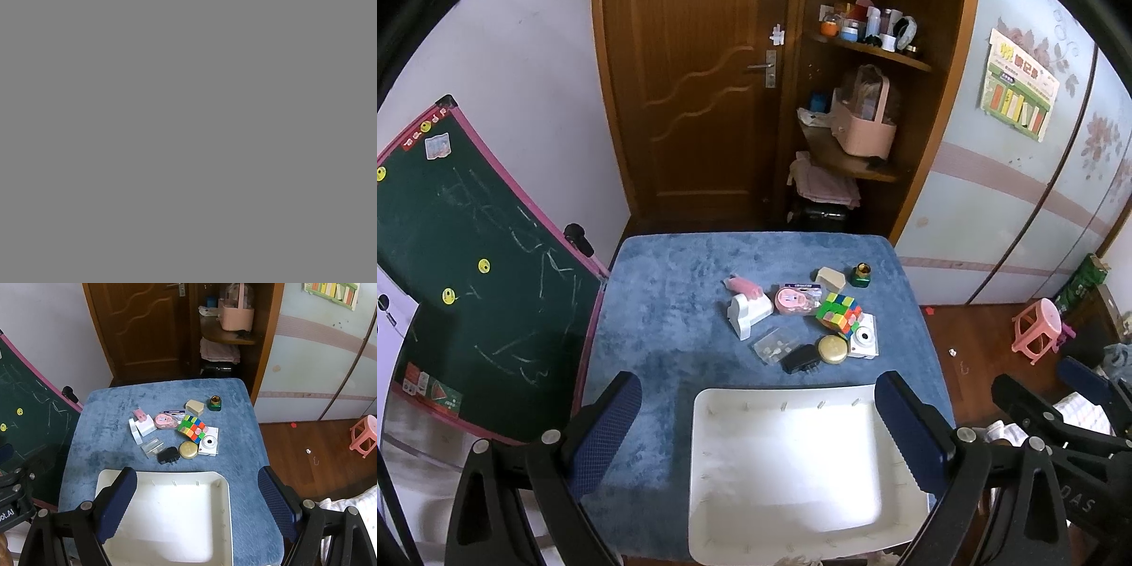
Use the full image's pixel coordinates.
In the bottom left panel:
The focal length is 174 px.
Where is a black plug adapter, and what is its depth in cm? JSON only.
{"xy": [168, 455], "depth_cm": 46.8}
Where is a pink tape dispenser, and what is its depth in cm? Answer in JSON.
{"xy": [164, 421], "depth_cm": 50.3}
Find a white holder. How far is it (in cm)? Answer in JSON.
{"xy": [142, 429], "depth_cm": 51.1}
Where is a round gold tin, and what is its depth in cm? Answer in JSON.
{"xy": [188, 449], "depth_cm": 48.0}
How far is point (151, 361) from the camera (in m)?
1.54
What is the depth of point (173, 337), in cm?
134.8
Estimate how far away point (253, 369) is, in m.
0.95
